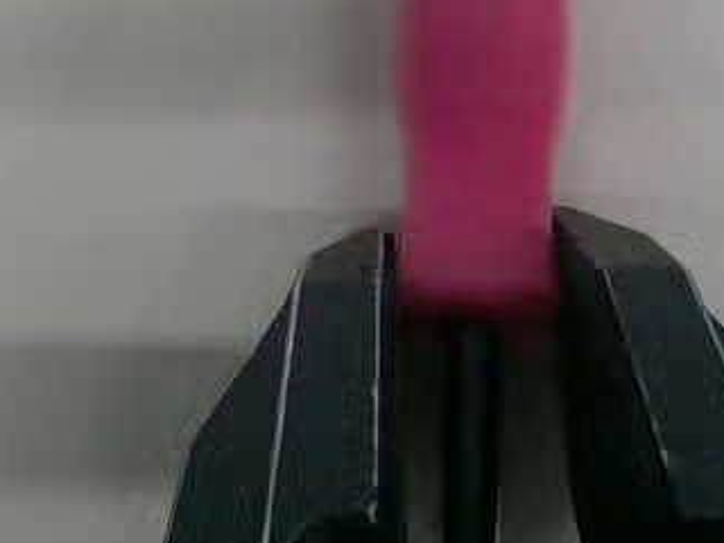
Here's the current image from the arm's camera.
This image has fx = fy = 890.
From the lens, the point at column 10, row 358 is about 9.8 cm away.
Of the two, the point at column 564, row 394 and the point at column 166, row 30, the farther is the point at column 166, row 30.
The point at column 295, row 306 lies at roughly 7.9 cm from the camera.
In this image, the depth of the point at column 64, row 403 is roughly 9.6 cm.
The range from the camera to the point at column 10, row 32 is 11.2 cm.
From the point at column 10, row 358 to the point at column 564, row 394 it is 5.9 cm.
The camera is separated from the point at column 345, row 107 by 10.5 cm.
